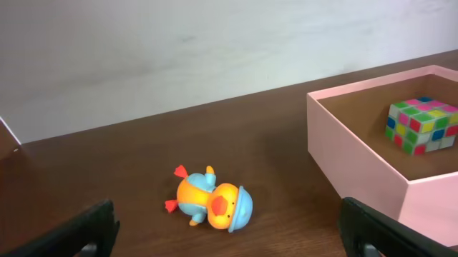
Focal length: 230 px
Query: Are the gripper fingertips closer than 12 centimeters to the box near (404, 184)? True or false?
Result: false
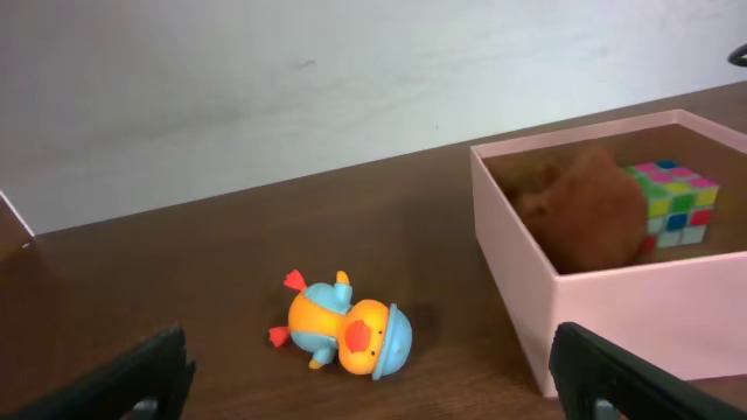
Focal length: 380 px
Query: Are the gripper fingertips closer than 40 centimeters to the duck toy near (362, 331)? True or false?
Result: true
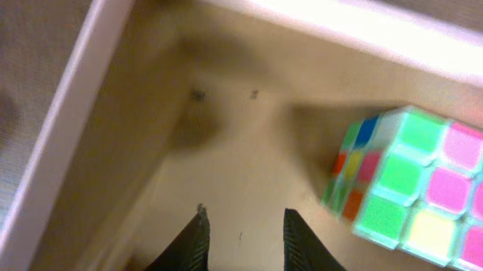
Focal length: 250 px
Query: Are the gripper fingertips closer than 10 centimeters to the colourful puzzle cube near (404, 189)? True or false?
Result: true
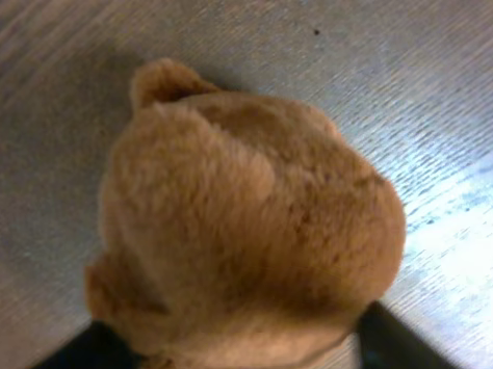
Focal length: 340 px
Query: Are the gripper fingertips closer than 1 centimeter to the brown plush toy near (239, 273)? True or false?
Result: false
